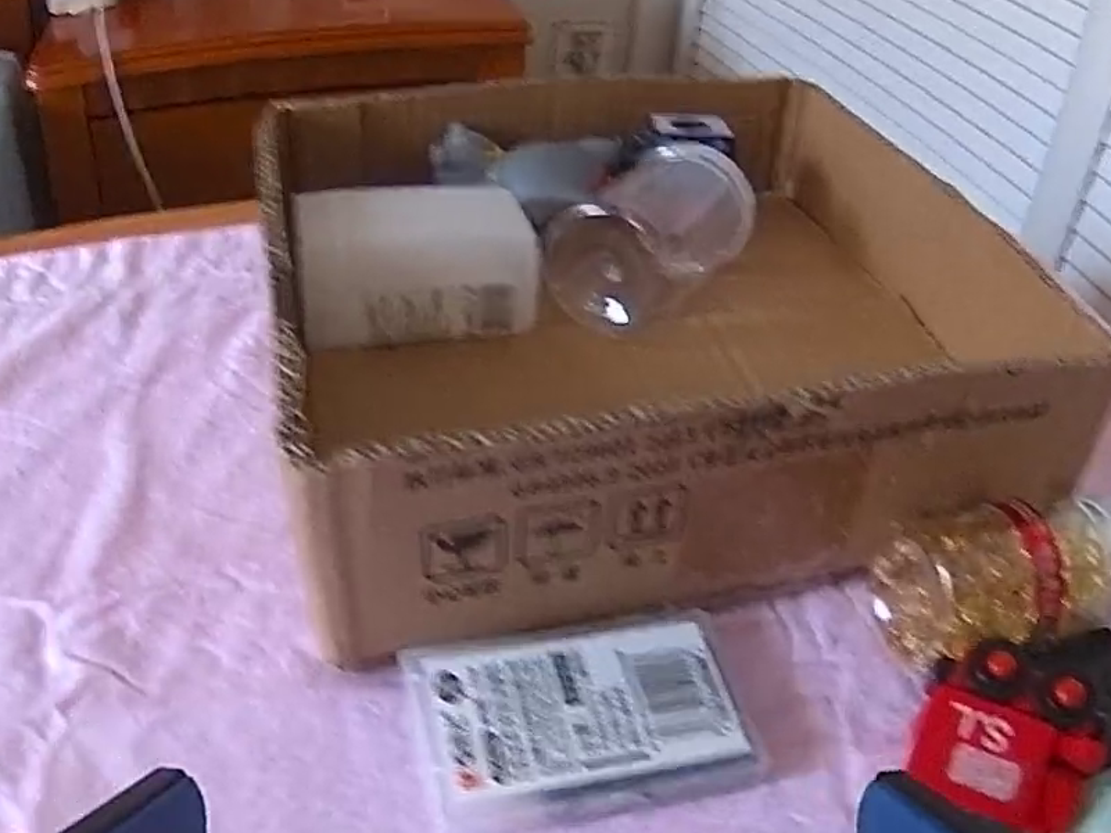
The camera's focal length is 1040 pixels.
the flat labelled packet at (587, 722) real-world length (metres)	0.084
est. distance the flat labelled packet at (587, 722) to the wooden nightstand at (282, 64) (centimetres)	81.0
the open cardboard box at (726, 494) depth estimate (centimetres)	27.1
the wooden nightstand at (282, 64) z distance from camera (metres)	0.867
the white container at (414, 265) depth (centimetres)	34.6
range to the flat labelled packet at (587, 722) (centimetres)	26.5
